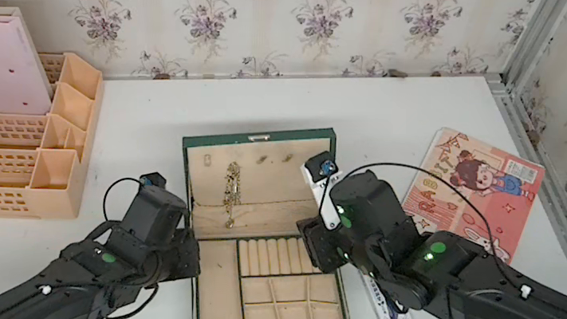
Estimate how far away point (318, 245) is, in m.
0.740
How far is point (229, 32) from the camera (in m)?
1.190
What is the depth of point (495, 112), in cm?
118.6
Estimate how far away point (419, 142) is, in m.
1.120
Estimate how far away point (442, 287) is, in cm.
55.8
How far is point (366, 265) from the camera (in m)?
0.656
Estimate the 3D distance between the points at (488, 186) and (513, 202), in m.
0.052
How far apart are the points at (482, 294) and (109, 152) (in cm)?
73.9
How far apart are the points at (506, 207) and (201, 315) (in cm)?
57.4
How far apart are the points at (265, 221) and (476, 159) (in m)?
0.450
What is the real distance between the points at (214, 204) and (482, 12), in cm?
68.9
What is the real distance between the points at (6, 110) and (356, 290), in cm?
68.1
